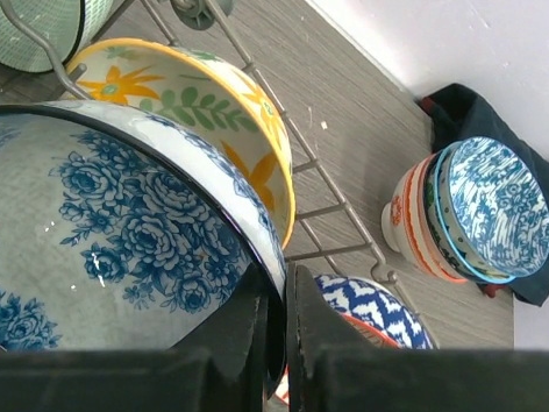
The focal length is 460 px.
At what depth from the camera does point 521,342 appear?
1.973 ft

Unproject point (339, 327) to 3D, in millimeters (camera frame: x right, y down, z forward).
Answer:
(13, 24, 89)

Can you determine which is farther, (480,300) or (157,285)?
(480,300)

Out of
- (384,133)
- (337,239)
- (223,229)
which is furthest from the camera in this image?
(384,133)

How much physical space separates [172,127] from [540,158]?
0.612 metres

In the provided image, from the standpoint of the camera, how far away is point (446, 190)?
33.9 centimetres

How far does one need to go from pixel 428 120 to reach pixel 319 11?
18.3 cm

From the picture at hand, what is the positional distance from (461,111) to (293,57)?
22.6 centimetres

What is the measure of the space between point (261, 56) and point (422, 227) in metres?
0.183

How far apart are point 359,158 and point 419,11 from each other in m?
0.155

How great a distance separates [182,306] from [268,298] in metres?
0.072

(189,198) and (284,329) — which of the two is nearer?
(284,329)

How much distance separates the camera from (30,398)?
32 mm

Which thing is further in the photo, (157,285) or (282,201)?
(282,201)

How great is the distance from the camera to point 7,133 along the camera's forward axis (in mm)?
127

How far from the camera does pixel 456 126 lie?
500mm

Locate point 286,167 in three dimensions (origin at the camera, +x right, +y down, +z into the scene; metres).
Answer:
(0.005, -0.015, 0.175)

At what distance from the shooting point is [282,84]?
0.368 metres

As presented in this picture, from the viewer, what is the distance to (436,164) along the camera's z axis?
36.2 cm

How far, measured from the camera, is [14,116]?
0.120 metres

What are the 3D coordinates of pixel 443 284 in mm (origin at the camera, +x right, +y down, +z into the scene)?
(180, 84, 479)

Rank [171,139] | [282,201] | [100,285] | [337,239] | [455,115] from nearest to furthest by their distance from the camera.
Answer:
[171,139] < [100,285] < [282,201] < [337,239] < [455,115]

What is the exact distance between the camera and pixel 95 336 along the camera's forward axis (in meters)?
0.176
